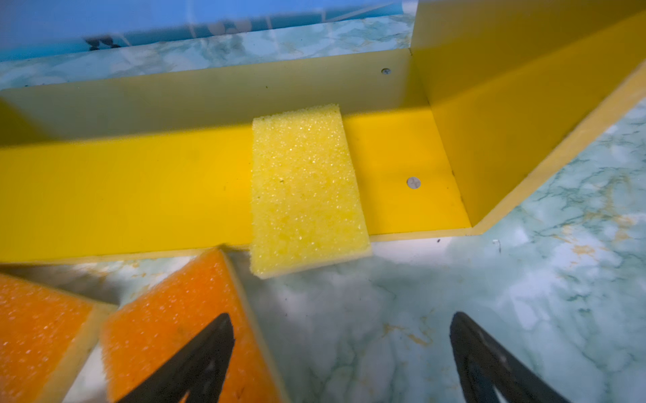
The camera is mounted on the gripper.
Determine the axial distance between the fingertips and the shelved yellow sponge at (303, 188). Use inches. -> 2.8 in.
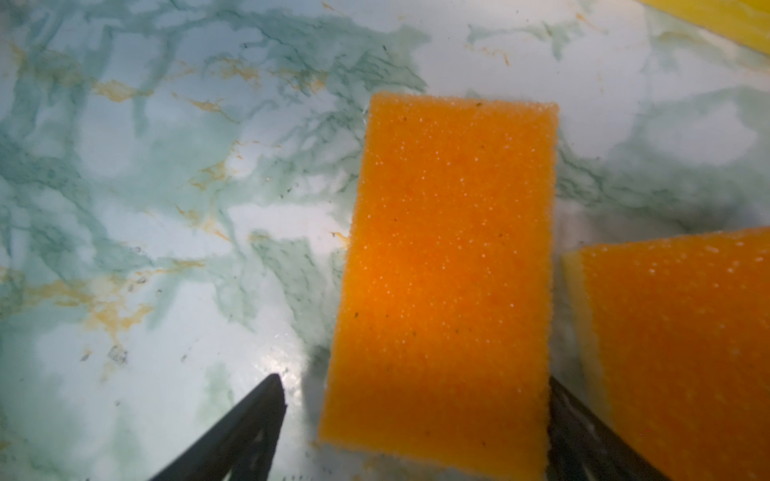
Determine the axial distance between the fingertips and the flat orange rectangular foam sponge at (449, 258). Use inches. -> 0.8 in.
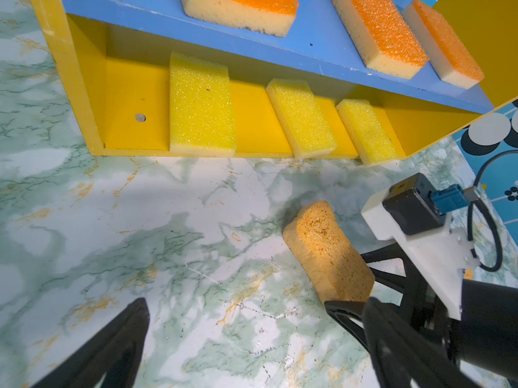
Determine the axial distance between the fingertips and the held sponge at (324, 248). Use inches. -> 4.9 in.
